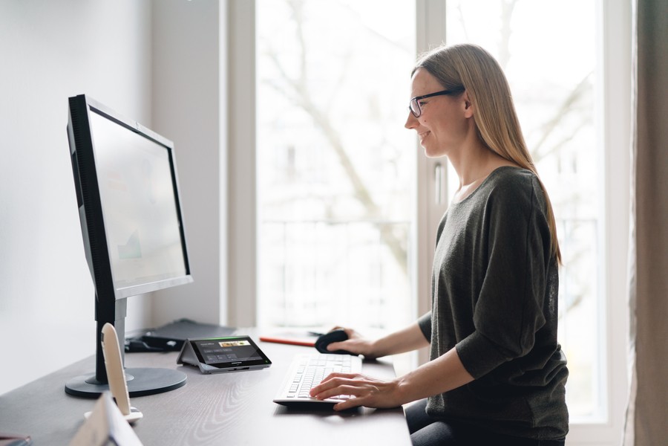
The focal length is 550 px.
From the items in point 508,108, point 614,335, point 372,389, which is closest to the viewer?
point 372,389

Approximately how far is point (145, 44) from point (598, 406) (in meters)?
2.23

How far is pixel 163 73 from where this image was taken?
6.71ft

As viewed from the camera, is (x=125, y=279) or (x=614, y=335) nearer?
(x=125, y=279)

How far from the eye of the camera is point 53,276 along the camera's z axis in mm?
1302

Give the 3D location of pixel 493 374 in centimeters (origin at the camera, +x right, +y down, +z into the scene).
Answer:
(31, 30, 108)

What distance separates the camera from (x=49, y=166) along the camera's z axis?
1.30 meters

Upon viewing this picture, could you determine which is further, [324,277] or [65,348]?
[324,277]

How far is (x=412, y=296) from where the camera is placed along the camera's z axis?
2.25 metres

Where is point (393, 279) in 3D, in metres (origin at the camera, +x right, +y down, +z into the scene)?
(0.25, 0.24, 2.30)

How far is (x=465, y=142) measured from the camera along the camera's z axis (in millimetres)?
1309

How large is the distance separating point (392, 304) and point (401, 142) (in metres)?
0.67

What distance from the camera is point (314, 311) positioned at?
7.70 ft

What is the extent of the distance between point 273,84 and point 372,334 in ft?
3.67

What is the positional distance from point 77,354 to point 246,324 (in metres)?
0.79

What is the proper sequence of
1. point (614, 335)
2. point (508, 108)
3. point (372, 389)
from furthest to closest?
point (614, 335)
point (508, 108)
point (372, 389)

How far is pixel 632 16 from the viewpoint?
2.12 metres

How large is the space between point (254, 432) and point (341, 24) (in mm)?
1797

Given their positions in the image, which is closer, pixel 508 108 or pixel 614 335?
pixel 508 108

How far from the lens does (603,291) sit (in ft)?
7.14

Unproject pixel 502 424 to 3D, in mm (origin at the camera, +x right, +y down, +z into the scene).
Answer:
(327, 389, 1064)

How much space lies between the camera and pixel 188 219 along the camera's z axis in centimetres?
202

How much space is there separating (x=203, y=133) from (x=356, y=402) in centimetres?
135
